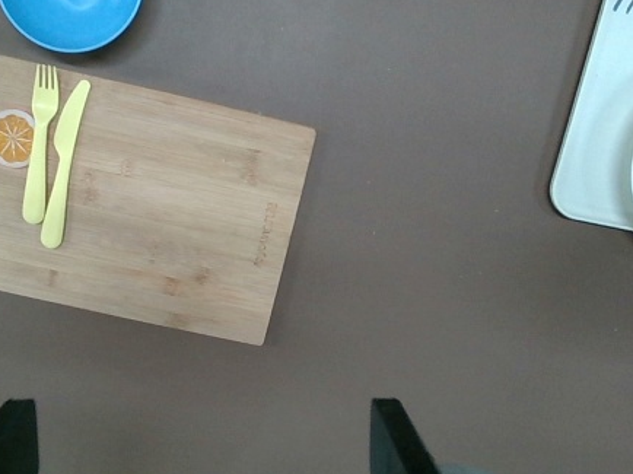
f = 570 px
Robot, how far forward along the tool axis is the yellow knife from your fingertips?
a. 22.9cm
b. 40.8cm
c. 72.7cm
b
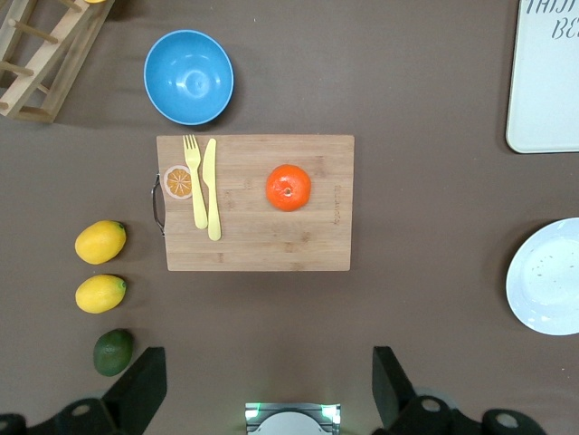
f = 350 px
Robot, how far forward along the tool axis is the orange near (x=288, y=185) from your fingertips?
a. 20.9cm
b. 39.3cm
b
